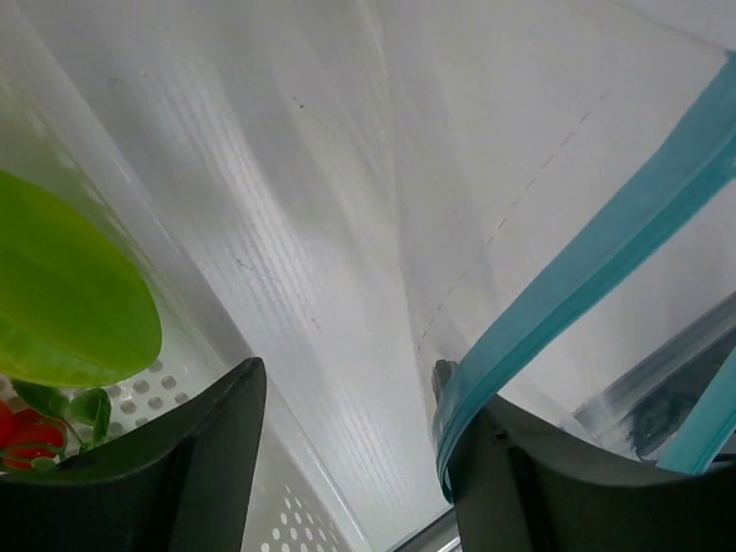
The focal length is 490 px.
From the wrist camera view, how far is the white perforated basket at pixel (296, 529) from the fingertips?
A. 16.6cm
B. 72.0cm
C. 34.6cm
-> A
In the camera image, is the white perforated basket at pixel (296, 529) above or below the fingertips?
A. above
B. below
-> B
